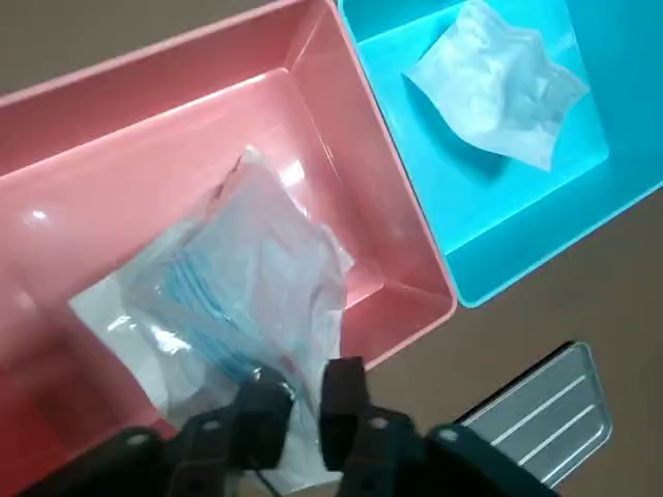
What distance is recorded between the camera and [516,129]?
1.287 feet

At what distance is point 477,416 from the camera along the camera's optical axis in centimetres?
43.2

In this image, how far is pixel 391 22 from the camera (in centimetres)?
35.3

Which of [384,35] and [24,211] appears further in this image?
[384,35]

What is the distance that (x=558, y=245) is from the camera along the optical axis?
1.074ft

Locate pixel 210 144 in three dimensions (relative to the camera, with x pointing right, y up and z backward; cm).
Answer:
(-10.2, 8.9, -32.8)

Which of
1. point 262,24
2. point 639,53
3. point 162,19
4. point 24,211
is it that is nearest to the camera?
point 262,24

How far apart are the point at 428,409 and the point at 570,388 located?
0.634 feet

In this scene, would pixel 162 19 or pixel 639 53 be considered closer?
pixel 162 19

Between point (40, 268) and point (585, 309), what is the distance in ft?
1.814

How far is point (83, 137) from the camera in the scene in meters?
0.288

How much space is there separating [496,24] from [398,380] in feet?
1.150

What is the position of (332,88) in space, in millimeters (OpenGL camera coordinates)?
(-2, 124, -301)

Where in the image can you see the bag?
[238, 300]

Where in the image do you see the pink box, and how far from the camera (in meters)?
(155, 135), 0.315 meters

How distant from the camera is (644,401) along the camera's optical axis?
1.706ft

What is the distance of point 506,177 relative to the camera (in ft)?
1.390

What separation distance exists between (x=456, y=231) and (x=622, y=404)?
33.9 cm

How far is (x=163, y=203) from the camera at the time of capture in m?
0.320
